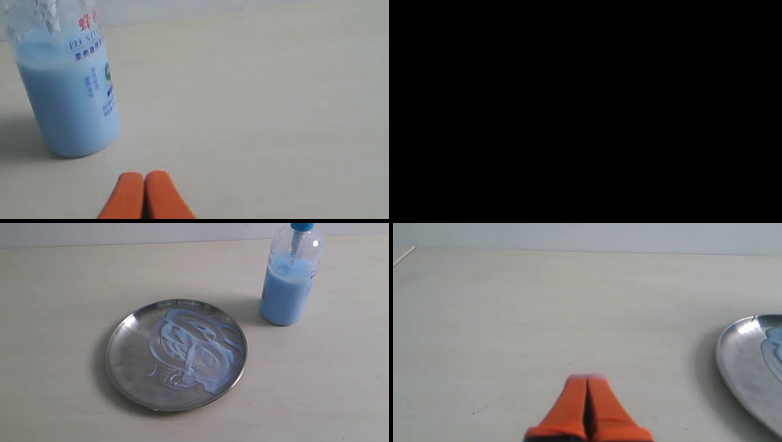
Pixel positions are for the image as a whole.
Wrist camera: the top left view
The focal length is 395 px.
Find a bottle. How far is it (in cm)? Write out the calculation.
Pixel: (70, 95)
Edges: (12, 44), (99, 24)
Size in the image = √((99 - 12)² + (44 - 24)²) = 89 px
Real size ≈ 7.9 cm
Distance from the camera = focal length × real size / size in the image = 395 × 7.9 / 89 = 35.1 cm
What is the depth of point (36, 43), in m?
0.339
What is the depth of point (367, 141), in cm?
38.3
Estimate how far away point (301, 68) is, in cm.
50.6
